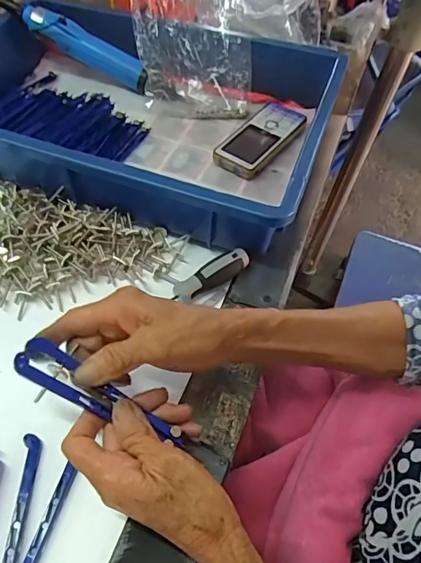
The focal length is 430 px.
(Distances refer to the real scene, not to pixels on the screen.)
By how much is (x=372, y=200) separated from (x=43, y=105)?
1311 mm

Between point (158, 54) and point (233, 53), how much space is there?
94mm

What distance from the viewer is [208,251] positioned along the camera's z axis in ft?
1.436

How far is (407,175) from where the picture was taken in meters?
1.728

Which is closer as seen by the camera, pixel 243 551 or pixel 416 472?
pixel 243 551

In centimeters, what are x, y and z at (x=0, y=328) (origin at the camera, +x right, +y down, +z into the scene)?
(-18.7, 4.2, 36.8)

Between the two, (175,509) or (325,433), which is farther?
(325,433)

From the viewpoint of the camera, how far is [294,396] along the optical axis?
1.341ft

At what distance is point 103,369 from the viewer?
269 millimetres

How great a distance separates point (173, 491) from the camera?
0.228 metres

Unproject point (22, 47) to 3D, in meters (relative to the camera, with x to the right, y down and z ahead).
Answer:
(-0.275, -0.338, 0.633)

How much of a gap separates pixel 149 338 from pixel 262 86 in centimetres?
43.7

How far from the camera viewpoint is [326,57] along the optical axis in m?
0.531

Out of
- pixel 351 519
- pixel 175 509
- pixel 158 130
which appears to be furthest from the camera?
pixel 158 130

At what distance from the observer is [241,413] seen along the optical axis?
33.6 cm

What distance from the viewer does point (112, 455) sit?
0.243 m

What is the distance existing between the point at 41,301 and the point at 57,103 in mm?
272

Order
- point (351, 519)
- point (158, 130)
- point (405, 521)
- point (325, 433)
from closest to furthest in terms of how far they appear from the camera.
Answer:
point (405, 521), point (351, 519), point (325, 433), point (158, 130)

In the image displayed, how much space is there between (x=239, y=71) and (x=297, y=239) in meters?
0.251

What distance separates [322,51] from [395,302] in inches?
13.37

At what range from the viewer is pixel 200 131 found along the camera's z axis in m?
0.549

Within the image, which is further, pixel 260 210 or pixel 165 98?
pixel 165 98

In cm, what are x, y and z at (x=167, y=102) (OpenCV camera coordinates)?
(-5.7, -23.0, 57.3)
